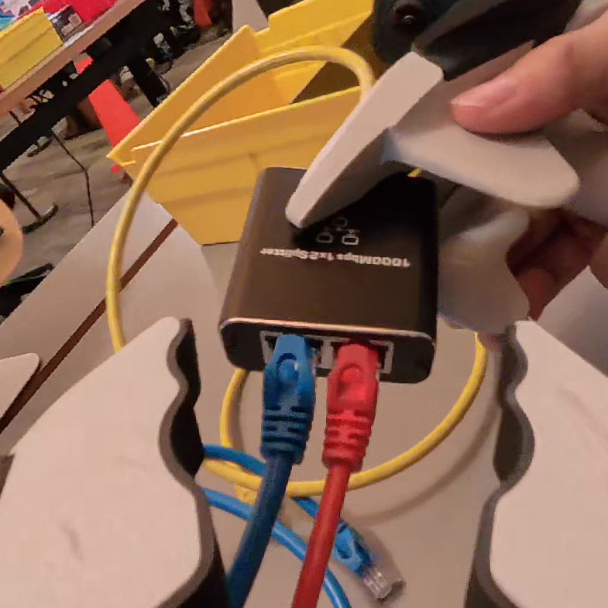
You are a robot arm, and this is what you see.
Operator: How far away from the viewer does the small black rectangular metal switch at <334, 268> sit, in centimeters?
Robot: 16.1cm
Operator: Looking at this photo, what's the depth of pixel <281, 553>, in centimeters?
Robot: 27.4cm
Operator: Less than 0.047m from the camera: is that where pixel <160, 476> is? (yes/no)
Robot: no
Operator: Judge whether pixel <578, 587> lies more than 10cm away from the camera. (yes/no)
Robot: no
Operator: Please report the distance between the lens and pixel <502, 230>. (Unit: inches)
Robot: 8.2in
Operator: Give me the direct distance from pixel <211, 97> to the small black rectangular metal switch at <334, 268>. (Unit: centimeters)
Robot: 16.5cm
